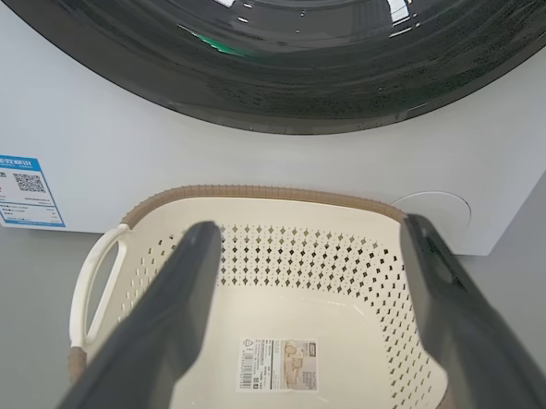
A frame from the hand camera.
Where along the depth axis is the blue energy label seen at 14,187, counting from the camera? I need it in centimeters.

47.2 centimetres

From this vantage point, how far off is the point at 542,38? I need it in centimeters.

28.1 centimetres

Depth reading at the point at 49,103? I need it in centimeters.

38.8 centimetres

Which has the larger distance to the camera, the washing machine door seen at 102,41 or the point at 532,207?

The point at 532,207

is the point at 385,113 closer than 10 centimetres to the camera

No

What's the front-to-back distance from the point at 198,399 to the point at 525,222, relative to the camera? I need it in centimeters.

17.7 centimetres

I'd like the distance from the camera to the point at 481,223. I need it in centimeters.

49.5 centimetres

